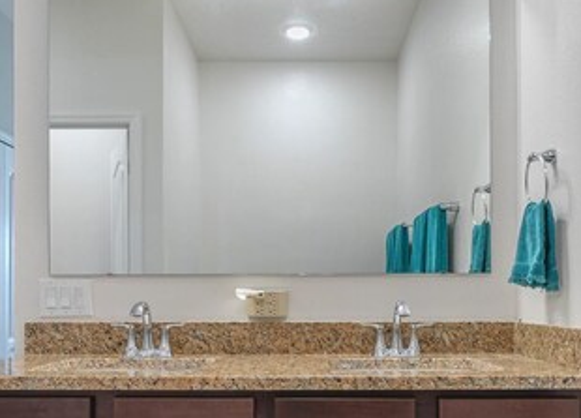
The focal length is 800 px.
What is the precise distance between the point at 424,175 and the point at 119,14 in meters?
1.02

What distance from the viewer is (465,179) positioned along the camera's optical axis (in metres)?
2.38

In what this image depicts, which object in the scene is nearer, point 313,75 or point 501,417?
point 501,417

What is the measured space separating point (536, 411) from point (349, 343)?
68cm

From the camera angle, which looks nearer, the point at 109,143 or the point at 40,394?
the point at 40,394

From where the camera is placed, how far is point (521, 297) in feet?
7.64

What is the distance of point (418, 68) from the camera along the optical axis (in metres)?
2.44

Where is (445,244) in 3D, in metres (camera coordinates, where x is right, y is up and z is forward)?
(0.46, -0.11, 2.39)

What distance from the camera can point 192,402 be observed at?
1739mm

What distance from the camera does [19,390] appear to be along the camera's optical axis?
68.0 inches

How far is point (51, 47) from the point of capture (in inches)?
93.2

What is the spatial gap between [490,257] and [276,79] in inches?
32.5

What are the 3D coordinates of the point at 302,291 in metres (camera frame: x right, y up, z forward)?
(0.04, -0.25, 2.37)

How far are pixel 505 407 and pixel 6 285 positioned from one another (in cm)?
327

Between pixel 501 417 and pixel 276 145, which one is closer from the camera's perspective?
pixel 501 417

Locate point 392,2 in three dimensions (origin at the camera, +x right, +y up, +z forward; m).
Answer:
(0.30, 0.60, 2.43)

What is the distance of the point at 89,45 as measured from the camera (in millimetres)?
2382

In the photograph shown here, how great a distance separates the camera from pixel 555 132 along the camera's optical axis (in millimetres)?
2096

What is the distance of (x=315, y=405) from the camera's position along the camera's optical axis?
5.72 feet

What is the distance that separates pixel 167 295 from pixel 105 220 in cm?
29

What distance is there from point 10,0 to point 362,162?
105 inches
